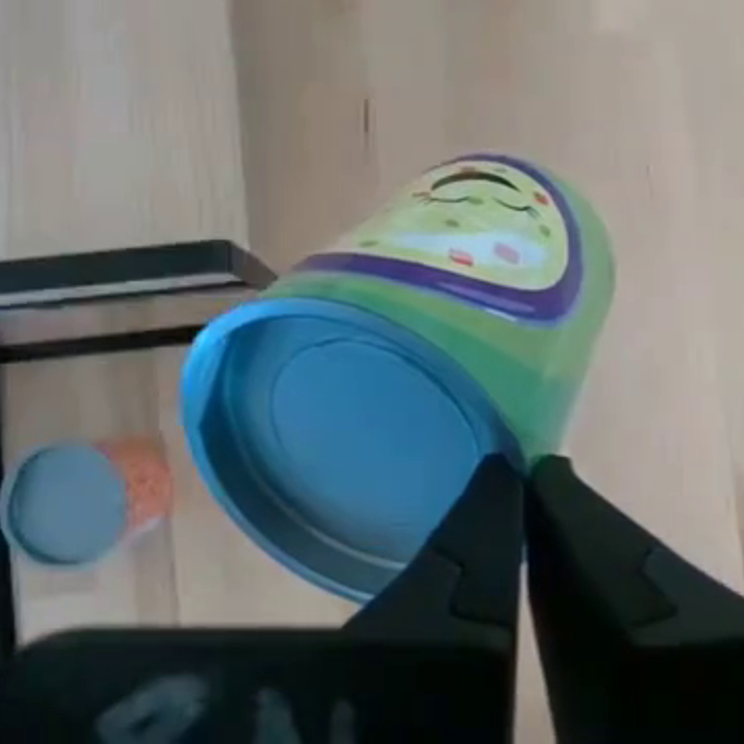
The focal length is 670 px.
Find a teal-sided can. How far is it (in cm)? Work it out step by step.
Pixel: (321, 414)
Edges: (227, 510), (596, 217)
Size in the image = sqrt((596 - 227)^2 + (510 - 217)^2) = 471 px
Physical size ≈ 9.9 cm
Depth = focal length * physical size / size in the image = 670 * 9.9 / 471 = 14.1 cm
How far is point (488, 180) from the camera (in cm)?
13.9
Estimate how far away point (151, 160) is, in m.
0.249
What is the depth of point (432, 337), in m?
0.101
